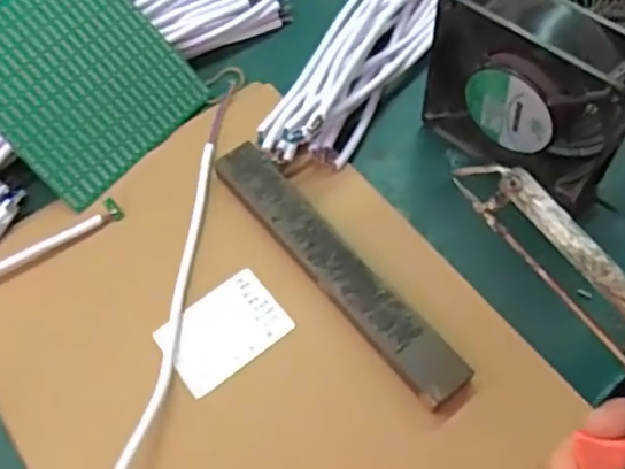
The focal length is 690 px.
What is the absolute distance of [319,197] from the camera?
44.7cm

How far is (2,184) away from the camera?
1.483ft

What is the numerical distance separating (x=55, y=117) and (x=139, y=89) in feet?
0.200

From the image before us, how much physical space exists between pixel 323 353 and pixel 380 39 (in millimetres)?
243

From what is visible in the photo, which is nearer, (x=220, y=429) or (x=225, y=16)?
(x=220, y=429)

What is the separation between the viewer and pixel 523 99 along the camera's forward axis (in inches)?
15.53

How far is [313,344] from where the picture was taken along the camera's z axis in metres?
0.406

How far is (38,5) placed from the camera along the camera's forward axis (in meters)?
0.454

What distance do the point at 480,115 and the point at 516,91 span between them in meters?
0.039

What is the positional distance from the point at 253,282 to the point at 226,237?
0.036 metres

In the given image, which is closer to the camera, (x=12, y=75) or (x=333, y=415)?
(x=333, y=415)

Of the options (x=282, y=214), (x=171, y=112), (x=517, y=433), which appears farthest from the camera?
(x=171, y=112)

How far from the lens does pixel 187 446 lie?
0.381 metres

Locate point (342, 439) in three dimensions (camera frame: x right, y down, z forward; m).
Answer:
(0.017, 0.114, 0.389)

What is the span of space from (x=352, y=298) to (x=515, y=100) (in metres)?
0.149

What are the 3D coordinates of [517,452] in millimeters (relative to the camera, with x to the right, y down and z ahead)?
(106, 113, 363)

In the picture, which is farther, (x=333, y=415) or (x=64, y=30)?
(x=64, y=30)

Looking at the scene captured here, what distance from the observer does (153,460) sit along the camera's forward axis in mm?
374

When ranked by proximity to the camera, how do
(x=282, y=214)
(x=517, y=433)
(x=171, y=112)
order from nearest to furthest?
1. (x=517, y=433)
2. (x=282, y=214)
3. (x=171, y=112)

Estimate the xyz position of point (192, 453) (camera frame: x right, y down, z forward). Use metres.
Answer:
(-0.066, 0.120, 0.380)

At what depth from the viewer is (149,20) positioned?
491 millimetres

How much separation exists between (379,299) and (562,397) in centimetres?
11.1

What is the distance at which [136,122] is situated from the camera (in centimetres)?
47.6
